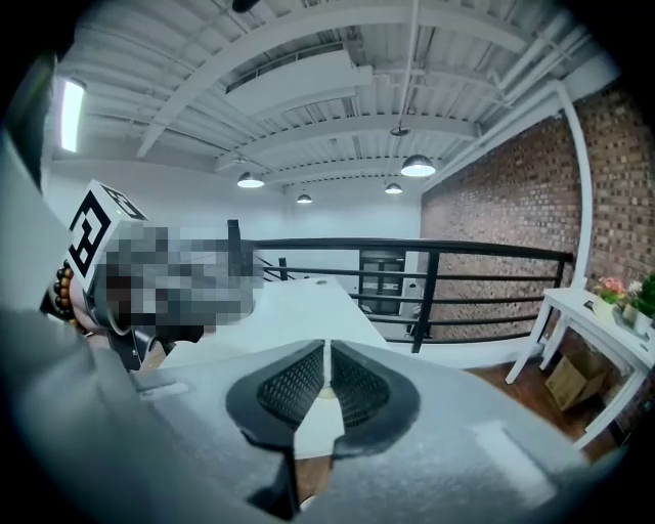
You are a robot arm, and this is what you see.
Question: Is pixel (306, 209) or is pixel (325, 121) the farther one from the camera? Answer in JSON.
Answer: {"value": "pixel (306, 209)"}

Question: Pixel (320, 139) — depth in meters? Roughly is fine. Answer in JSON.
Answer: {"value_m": 2.4}

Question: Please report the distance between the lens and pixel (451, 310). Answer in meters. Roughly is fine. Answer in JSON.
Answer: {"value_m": 2.9}

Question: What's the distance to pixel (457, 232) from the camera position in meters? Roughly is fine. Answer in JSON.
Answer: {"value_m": 2.9}

